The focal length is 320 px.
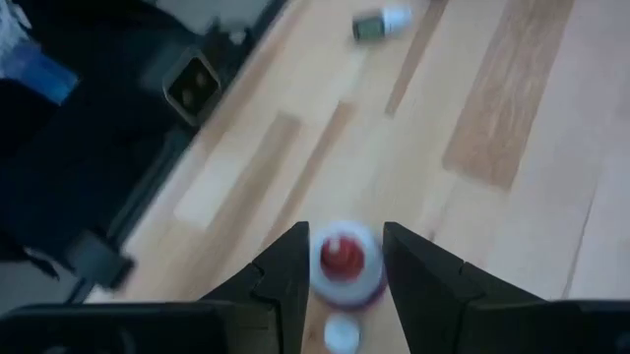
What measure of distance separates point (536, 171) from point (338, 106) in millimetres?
144

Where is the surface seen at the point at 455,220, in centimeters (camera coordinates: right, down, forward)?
(8.9, 2.7, 20.3)

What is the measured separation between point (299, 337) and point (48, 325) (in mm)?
59

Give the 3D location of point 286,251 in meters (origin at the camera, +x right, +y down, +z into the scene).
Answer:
(-0.007, 0.018, 0.082)

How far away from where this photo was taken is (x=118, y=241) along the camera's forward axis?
24.1 cm

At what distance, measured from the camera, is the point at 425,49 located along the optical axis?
0.852 feet

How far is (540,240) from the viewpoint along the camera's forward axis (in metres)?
0.190

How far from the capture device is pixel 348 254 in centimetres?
10.6

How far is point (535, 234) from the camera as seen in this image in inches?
7.54

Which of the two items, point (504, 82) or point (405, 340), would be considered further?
point (504, 82)

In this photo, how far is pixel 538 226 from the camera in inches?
7.60

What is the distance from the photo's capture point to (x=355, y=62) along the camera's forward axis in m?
0.267

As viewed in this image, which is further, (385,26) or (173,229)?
(385,26)

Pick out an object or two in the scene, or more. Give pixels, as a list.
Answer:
- red-topped food coloring bottle [343,265]

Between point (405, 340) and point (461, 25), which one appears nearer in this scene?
point (405, 340)

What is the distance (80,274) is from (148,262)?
0.048 meters

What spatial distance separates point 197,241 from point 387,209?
0.136 metres

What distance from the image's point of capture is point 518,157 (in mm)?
211
